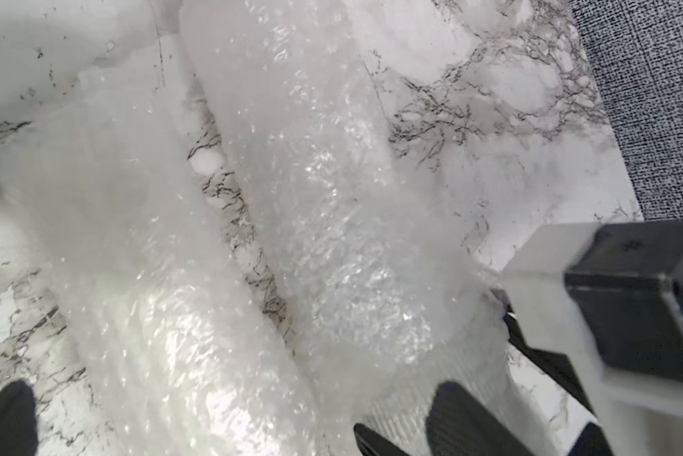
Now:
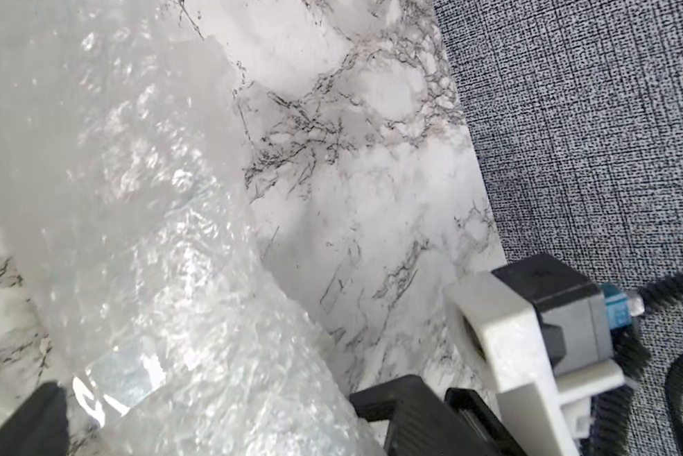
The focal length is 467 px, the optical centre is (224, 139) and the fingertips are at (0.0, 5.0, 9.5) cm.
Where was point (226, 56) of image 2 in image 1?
[364, 44]
